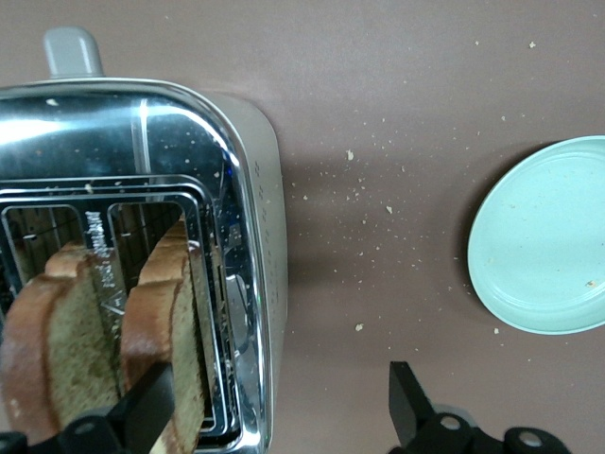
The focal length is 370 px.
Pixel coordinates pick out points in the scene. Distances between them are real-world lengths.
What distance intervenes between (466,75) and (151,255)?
301mm

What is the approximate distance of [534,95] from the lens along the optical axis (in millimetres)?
327

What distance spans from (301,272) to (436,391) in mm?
218

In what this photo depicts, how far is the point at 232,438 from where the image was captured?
0.218 m

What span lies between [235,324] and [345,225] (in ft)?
0.640

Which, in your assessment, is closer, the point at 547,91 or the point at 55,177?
the point at 55,177

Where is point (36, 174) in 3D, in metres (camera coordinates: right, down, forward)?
(-0.122, -0.026, 0.164)

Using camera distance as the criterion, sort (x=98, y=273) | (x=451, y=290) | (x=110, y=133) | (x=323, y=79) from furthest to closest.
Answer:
(x=451, y=290) > (x=323, y=79) > (x=98, y=273) > (x=110, y=133)

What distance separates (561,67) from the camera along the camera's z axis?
0.320 metres

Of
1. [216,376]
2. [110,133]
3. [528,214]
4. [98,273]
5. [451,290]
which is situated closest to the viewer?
[110,133]

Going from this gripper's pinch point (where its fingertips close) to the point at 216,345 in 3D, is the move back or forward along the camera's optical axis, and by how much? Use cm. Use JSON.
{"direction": "forward", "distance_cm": 3.2}

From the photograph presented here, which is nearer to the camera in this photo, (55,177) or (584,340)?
(55,177)

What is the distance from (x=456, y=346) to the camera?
40.7 cm

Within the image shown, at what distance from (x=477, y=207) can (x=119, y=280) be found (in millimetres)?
319

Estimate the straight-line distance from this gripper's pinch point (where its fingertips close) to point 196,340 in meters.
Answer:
0.052

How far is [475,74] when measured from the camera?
0.322 meters

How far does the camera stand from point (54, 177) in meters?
0.165

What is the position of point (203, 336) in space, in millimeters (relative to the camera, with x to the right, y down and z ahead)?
(-54, 56, 195)

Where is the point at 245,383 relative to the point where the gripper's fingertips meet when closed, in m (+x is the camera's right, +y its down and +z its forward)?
(-0.023, 0.023, 0.041)

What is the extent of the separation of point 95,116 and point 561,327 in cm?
44.8

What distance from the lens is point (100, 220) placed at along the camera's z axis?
17.5 centimetres

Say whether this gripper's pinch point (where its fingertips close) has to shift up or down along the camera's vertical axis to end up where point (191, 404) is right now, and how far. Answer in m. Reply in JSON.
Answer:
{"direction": "down", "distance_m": 0.023}

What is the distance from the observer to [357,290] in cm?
38.6

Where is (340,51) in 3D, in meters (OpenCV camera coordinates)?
(0.031, -0.156, 0.317)

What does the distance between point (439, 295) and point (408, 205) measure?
10.6cm

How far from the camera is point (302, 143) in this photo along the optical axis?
34.1 cm

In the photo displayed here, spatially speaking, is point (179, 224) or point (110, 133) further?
point (179, 224)
